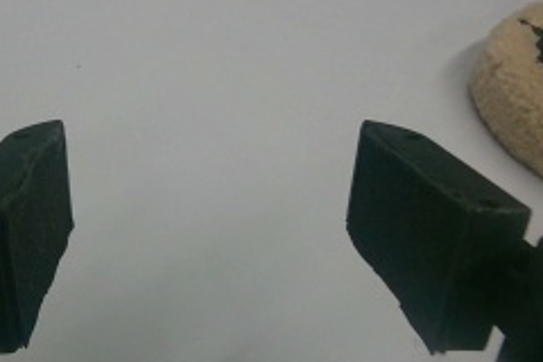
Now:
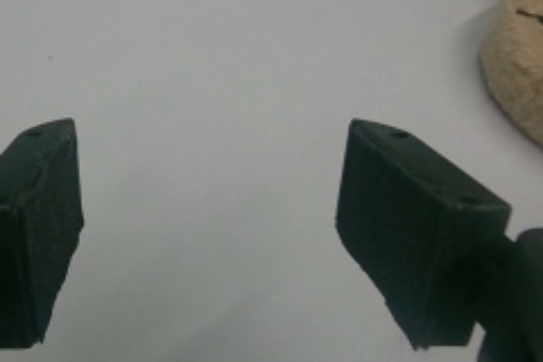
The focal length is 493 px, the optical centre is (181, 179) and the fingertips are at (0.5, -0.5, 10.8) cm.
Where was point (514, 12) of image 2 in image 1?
[514, 20]
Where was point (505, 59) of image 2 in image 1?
[493, 74]
